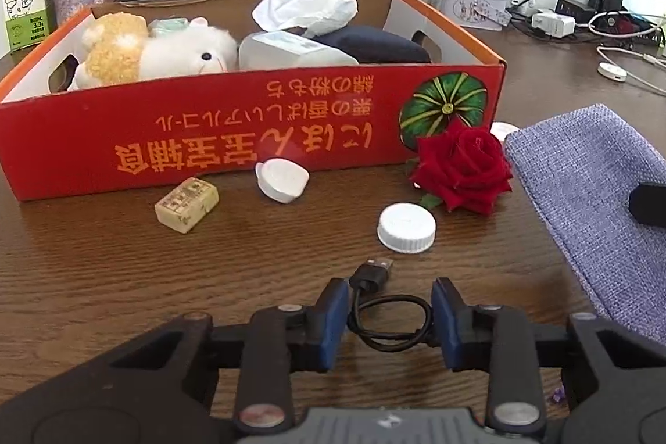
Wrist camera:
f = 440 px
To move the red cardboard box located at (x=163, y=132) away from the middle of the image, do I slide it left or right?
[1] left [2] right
[1]

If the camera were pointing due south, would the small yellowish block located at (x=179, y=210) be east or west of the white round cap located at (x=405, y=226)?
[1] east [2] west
[1]

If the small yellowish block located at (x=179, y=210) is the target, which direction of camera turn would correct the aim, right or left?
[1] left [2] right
[1]

